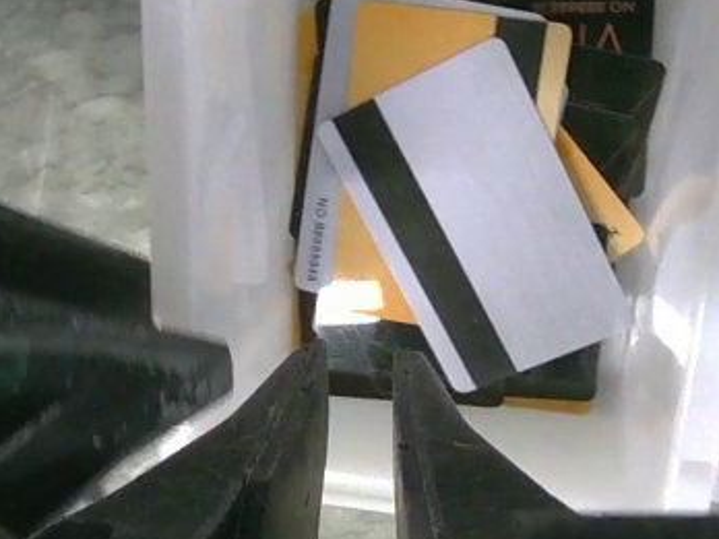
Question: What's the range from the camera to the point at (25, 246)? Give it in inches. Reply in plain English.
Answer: In camera coordinates, the point at (25, 246) has a depth of 7 inches.

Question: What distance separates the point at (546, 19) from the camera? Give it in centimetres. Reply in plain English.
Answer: The distance between the lens and the point at (546, 19) is 22 centimetres.

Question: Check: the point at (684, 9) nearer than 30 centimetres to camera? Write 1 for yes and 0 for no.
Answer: 1

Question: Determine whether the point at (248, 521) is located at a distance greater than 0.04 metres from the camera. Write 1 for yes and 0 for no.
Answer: 1

